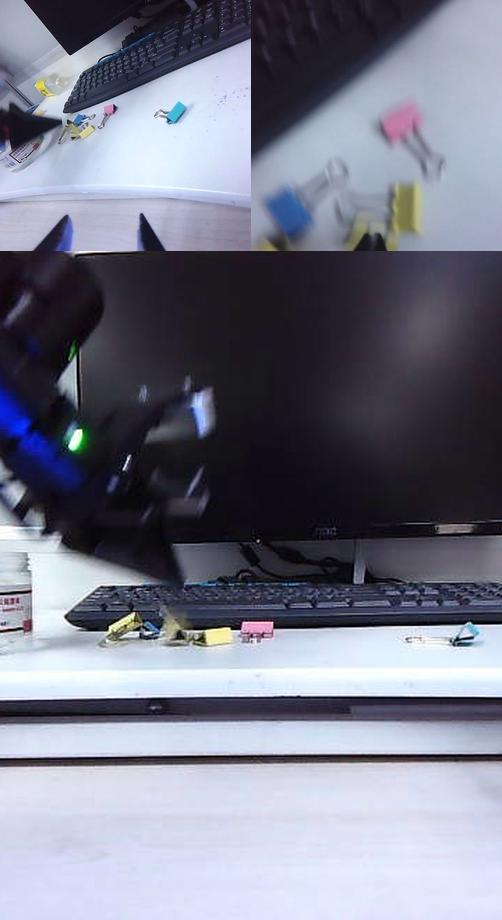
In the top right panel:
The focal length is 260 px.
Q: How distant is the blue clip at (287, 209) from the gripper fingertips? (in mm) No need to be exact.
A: 75
